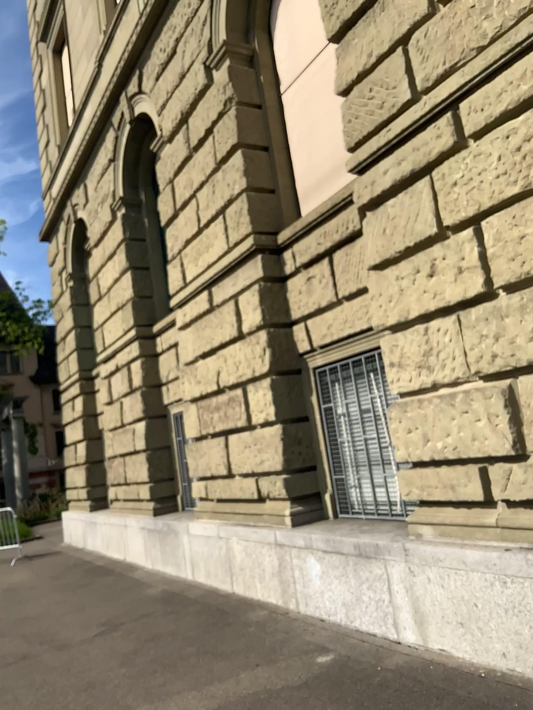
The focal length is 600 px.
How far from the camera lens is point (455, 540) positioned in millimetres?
3984

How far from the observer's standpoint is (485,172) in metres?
3.74

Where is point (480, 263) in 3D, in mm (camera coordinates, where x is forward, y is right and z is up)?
(3797, 1362, 532)

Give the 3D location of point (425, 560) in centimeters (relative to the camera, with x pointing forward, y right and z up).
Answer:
(416, 111, -148)

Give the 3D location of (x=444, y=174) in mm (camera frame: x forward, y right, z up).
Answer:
(4047, 1208, 1166)

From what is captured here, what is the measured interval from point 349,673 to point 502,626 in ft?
3.53

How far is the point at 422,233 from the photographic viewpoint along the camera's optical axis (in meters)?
4.23

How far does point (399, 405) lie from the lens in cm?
449

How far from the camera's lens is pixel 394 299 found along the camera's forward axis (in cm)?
448

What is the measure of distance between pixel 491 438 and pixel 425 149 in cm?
204

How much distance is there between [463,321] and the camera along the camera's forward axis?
3949mm

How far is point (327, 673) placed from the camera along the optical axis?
3.98 m

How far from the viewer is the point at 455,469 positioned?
4004mm

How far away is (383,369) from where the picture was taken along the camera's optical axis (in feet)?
15.2
